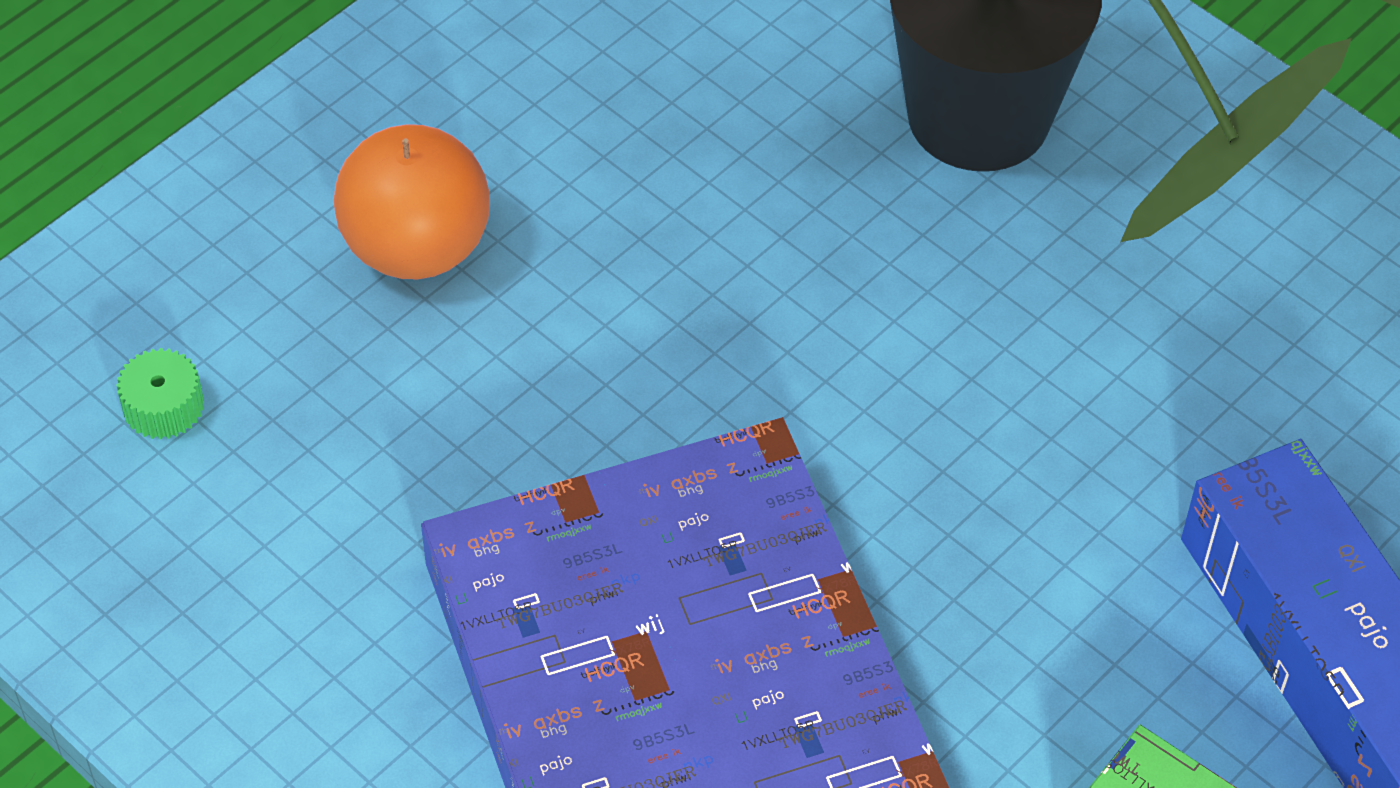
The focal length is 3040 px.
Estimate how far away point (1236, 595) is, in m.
1.191
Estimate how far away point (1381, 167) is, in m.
1.335
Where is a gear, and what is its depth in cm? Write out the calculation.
Pixel: (160, 393)
Edge pixels: (150, 351), (170, 434)
Apparent span = √((170 - 150)² + (434 - 351)²) = 85 px
Actual span ≈ 3.6 cm
Depth = focal length · actual span / apparent span = 3040 · 3.6 / 85 = 128.8 cm
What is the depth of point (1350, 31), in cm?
238.7
